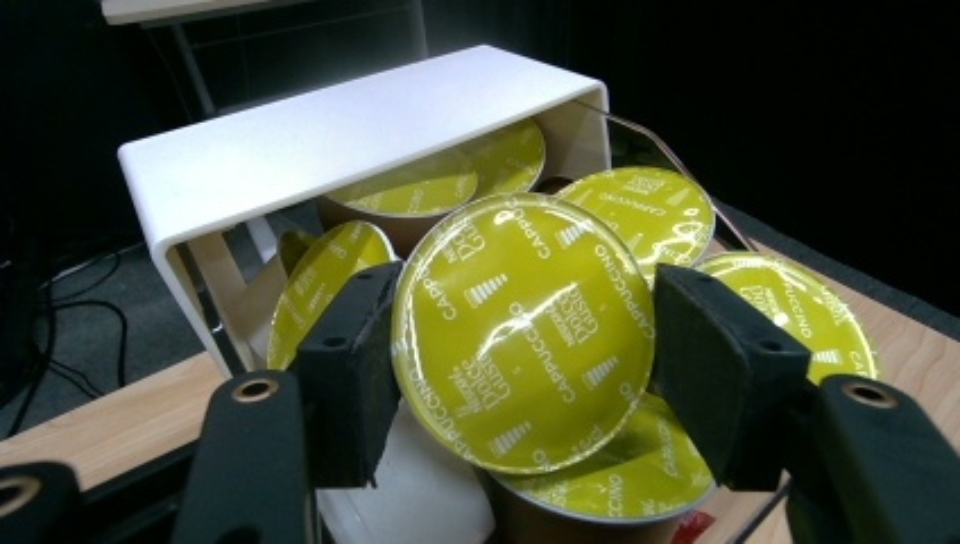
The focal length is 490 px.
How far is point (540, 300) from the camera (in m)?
0.084
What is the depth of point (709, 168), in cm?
132.2
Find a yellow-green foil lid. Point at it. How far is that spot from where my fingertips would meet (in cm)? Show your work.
Where the fingertips would meet: pixel (522, 305), depth ≈ 11.4 cm
Yellow-green foil lid: pixel (524, 302), depth ≈ 8.4 cm
Ahead = object depth − fingertip depth = 8.4 − 11.4 = -3.0 cm
Right of the fingertips ≈ -0.2 cm
Down from the fingertips ≈ -0.2 cm
Distance = √(ahead² + right² + down²) = √((-3.0)² + (-0.2)² + (-0.2)²) = 3.0 cm
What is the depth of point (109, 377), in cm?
120.8
